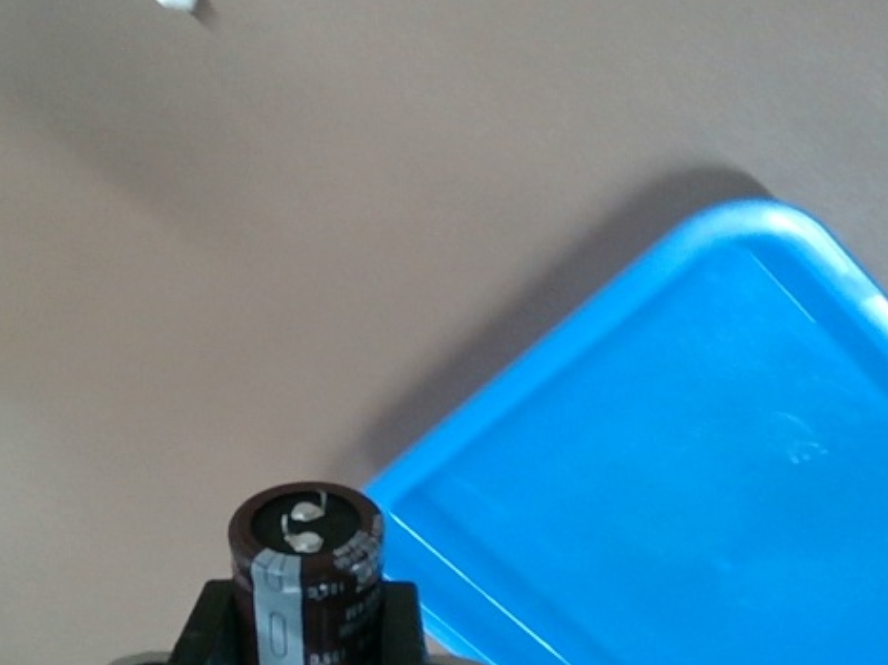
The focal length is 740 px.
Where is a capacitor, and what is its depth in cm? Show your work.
Location: (303, 538)
Opposite edges: (239, 615), (378, 615)
Span in the image = 378 - 239 = 139 px
Physical span ~ 2.6 cm
Depth = focal length * physical span / span in the image = 740 * 2.6 / 139 = 13.8 cm
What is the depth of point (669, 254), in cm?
28.3
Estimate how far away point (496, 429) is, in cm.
36.5
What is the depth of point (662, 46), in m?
0.281
